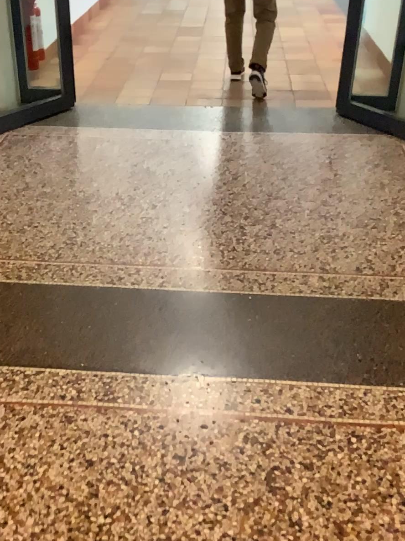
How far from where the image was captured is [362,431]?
7.04 feet

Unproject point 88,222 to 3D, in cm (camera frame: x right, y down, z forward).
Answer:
(-53, -23, 336)

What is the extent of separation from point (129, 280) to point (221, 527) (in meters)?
1.29

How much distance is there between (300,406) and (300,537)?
0.51m

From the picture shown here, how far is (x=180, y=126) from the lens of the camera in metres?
4.59

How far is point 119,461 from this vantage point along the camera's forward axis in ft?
6.52

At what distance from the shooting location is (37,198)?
11.8ft

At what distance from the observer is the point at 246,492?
1.91 m

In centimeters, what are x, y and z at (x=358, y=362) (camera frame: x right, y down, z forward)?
(52, 31, 245)

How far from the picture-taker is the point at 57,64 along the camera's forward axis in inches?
187

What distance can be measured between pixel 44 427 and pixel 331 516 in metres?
0.85

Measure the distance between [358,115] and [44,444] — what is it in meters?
3.46

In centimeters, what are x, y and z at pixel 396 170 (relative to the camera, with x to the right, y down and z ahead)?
(106, -54, 406)

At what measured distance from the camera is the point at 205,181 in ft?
12.6

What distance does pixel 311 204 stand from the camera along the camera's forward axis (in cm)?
360

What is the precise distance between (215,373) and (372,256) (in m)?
1.10

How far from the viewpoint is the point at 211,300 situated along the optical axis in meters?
2.77

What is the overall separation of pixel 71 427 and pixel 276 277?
117 cm
